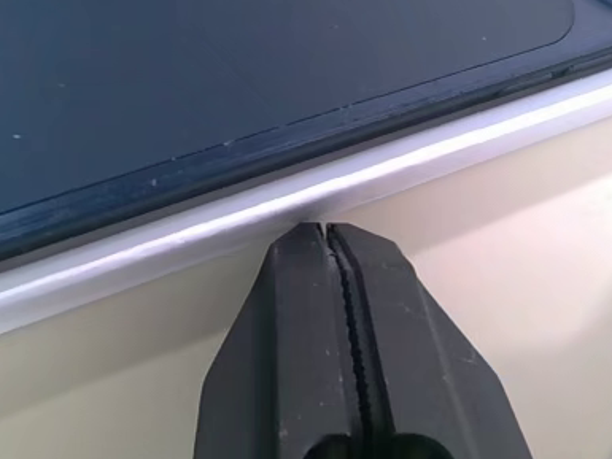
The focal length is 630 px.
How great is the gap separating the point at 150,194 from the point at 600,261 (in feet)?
0.291

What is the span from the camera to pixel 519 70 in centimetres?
10.2

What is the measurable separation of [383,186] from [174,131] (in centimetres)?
3.5

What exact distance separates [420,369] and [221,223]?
3.7 centimetres

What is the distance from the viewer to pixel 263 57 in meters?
0.092

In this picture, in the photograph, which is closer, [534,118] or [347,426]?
[347,426]

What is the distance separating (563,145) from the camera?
12.6 centimetres

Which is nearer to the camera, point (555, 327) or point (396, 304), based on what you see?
point (396, 304)

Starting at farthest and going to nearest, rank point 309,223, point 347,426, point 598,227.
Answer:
1. point 598,227
2. point 309,223
3. point 347,426

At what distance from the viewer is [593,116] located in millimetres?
122

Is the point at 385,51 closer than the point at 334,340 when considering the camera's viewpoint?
No

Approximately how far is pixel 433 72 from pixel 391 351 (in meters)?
0.050

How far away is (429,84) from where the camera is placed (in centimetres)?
9.7

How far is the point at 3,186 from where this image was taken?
7.9cm

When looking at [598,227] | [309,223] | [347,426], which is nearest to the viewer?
[347,426]

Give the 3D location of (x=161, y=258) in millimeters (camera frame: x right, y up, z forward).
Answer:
(-21, -4, 89)

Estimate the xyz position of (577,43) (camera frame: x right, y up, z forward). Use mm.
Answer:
(46, 31, 107)

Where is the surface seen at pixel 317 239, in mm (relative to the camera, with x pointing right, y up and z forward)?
(1, -1, 83)

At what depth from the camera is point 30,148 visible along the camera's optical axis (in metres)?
0.081

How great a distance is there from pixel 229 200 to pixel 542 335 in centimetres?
6.5

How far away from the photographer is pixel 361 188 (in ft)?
0.320

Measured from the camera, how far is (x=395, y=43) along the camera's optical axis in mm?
97

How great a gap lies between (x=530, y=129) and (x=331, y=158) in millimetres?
40
